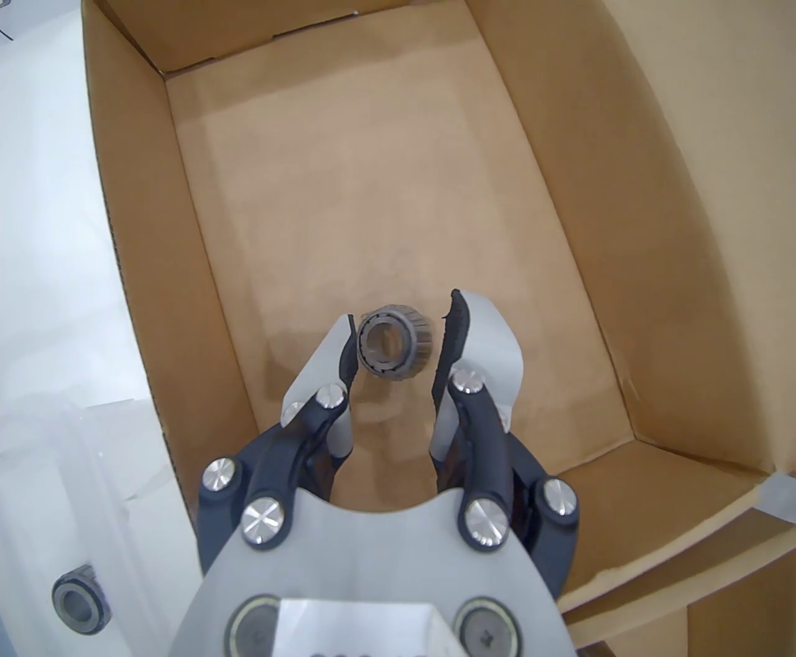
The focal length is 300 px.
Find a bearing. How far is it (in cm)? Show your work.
Position in the image: (394, 344)
Endpoints: (395, 305), (395, 381)
Span in pixels = 381 − 305 = 76 px
Actual span ≈ 3.2 cm
Distance = focal length × actual span / span in pixels = 300 × 3.2 / 76 = 12.6 cm
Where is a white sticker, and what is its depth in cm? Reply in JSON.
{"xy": [357, 628], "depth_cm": 4.2}
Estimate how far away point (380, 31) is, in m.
0.172
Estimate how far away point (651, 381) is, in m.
0.139
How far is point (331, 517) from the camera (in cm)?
5.8
